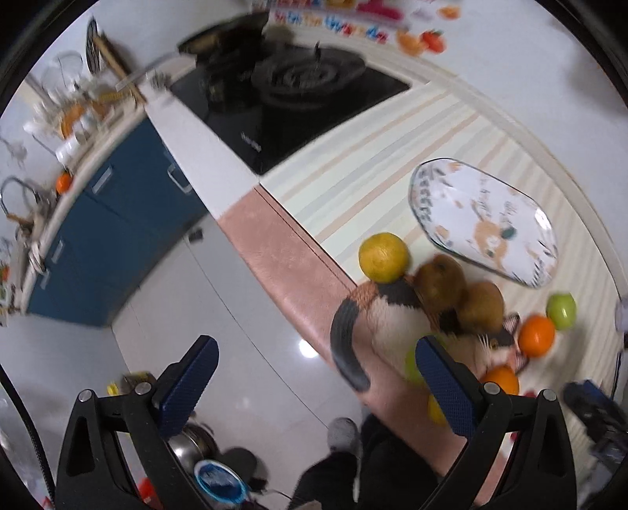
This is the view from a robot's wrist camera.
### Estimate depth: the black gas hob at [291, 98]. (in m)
0.404m

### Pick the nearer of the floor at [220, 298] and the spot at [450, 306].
the spot at [450, 306]

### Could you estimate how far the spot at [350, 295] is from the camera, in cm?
29.9cm

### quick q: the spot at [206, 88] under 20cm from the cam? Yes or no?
no

